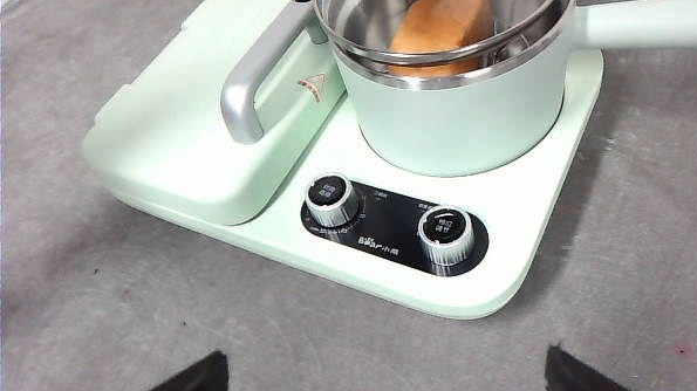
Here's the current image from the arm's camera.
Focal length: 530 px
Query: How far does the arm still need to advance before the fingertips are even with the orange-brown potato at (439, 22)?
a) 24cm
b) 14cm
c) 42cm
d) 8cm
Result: a
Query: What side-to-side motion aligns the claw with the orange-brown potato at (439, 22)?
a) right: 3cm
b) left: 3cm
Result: a
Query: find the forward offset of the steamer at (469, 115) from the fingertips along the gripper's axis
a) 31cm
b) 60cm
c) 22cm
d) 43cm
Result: c
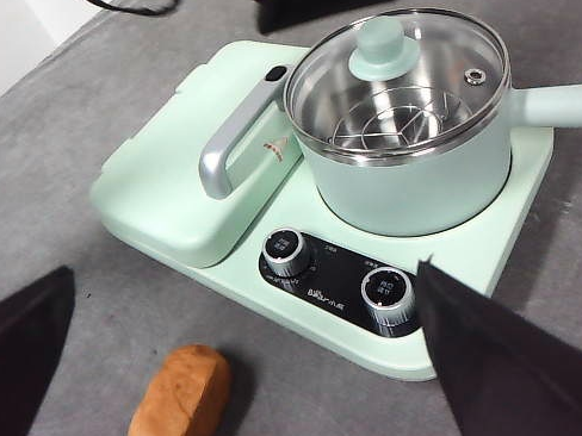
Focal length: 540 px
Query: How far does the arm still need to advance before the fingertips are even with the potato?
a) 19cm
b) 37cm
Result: a
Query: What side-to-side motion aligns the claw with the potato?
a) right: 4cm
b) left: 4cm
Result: b
